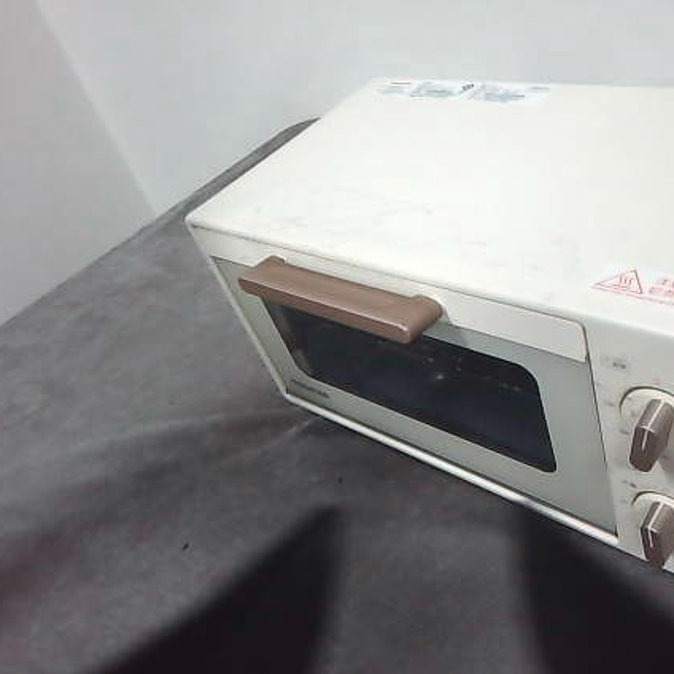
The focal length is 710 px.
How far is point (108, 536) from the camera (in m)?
0.557
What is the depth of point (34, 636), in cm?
50.3
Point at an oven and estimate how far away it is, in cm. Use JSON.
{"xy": [569, 293], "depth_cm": 31.2}
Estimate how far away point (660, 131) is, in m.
0.390
